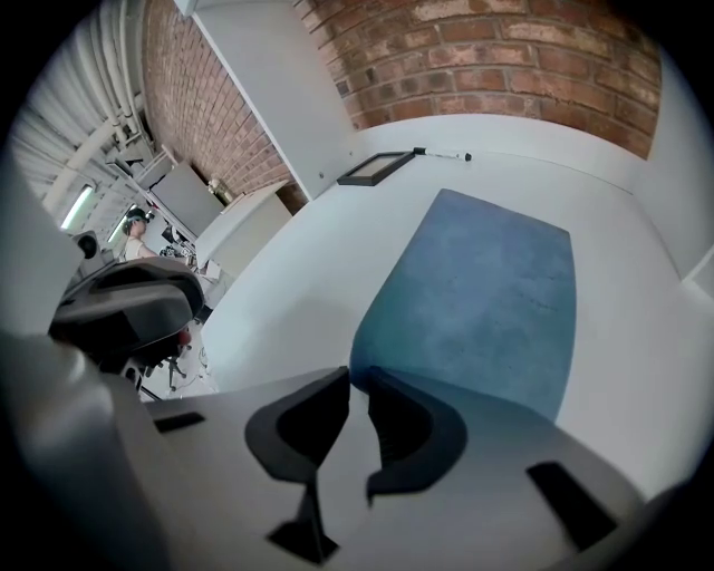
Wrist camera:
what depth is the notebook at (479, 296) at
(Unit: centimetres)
about 12.2 centimeters
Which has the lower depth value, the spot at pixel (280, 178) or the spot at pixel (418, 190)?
the spot at pixel (418, 190)
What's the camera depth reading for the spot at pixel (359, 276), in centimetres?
about 18.4 centimeters
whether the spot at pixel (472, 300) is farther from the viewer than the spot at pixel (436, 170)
no
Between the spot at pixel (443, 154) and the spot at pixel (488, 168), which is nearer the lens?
the spot at pixel (488, 168)
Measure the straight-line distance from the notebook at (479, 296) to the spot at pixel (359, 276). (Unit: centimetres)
about 11.8 centimeters
